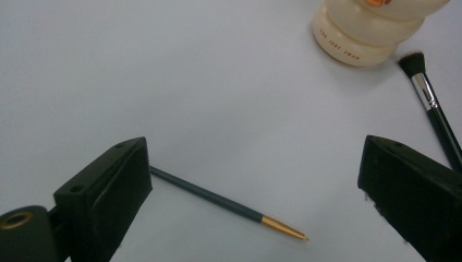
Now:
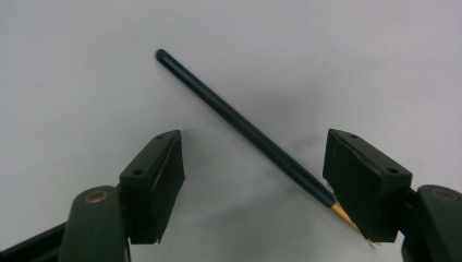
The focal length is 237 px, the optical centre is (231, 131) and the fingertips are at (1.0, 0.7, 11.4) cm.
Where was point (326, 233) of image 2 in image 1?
[268, 244]
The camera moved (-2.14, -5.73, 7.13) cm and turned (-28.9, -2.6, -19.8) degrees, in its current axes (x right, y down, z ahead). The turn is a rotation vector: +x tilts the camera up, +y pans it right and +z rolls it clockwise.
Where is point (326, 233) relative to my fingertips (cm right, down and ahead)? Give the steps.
Same point in image 1: (268, 244)
Lens distortion: small
Without the rotation = (268, 244) rotated by (28.9, 2.6, 19.8) degrees = (258, 126)
Disparity in y = 126 − 233 = -107 px
Pixels from centre = 126 − 131 = -5 px
Depth = (focal length × move down − pixels from centre × move ahead) ÷ disparity = (237 × (-5.73) − (-5) × 7.13) ÷ (-107) = (-1358.01 − (-35.65)) ÷ (-107) = -1322.36 ÷ (-107) = 12.4 cm
Right of the camera = (x − centre x) × depth ÷ focal length = (326 − 231) × 12.4 ÷ 237 = 5.0 cm
Down from the camera = (y − centre y) × depth ÷ focal length = (233 − 131) × 12.4 ÷ 237 = 5.3 cm
Offset = (right, down, depth) − fingertips = (5.0, 5.3, 12.4) − (1.0, 0.7, 11.4) = (4.0, 4.6, 1.0) cm
Between the fingers? no
